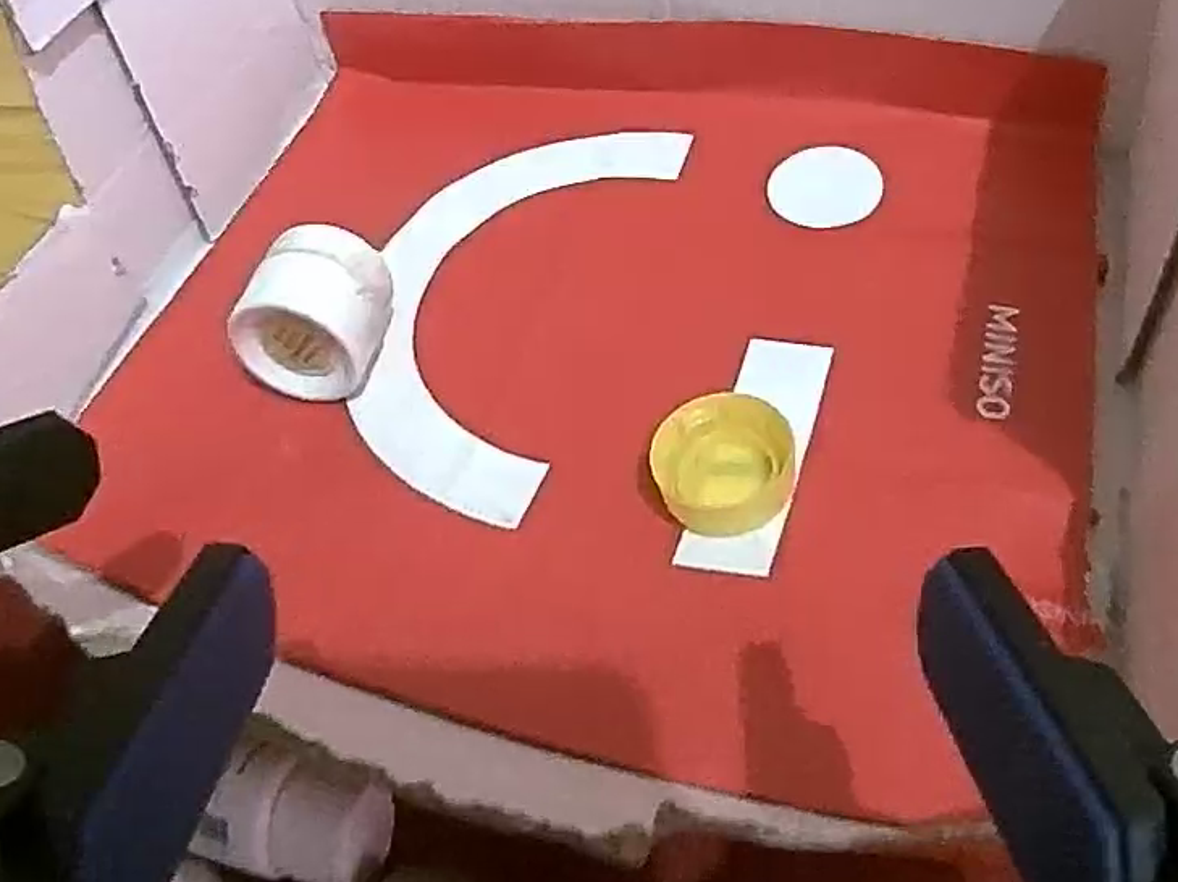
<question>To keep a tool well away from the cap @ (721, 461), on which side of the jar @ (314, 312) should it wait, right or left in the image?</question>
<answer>left</answer>
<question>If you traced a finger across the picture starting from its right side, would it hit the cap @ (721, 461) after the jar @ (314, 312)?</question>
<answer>no</answer>
